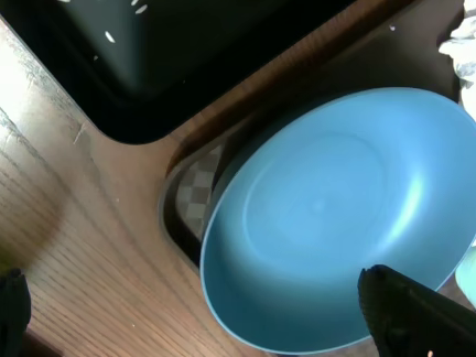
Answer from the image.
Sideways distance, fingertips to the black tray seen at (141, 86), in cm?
It's 2.9 centimetres left.
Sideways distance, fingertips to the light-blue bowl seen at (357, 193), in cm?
It's 12.5 centimetres right.
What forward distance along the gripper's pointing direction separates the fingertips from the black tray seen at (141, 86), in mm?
133 millimetres along the approach axis.
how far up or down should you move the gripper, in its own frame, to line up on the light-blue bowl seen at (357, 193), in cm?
Go 7.0 centimetres down.
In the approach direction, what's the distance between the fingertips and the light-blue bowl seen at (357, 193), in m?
Approximately 0.161 metres.
